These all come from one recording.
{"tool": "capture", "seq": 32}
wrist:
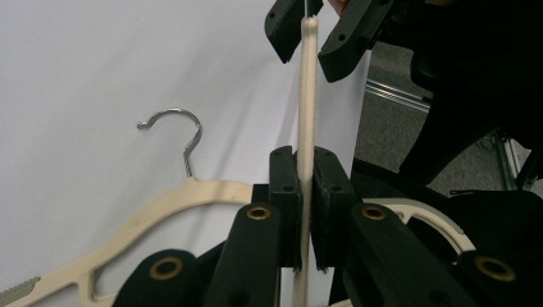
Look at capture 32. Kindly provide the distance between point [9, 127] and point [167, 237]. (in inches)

6.5

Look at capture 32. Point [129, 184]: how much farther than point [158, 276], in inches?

6.4

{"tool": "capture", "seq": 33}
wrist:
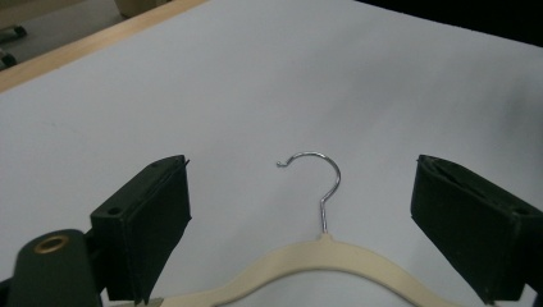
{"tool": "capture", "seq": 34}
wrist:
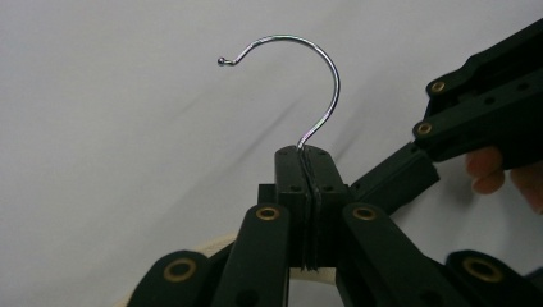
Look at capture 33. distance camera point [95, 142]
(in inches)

10.2

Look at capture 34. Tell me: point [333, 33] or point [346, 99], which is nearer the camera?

point [346, 99]

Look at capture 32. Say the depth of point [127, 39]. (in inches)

11.9

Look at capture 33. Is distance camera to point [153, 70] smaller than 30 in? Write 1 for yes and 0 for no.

1

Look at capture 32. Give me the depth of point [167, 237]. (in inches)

7.9

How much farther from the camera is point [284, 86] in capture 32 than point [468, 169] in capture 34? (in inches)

6.6

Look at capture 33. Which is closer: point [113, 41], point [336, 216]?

point [336, 216]

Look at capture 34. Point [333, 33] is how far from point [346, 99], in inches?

2.6

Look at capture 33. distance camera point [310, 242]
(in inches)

7.5

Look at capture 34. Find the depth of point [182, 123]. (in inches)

6.6

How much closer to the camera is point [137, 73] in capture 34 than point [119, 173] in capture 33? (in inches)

2.0

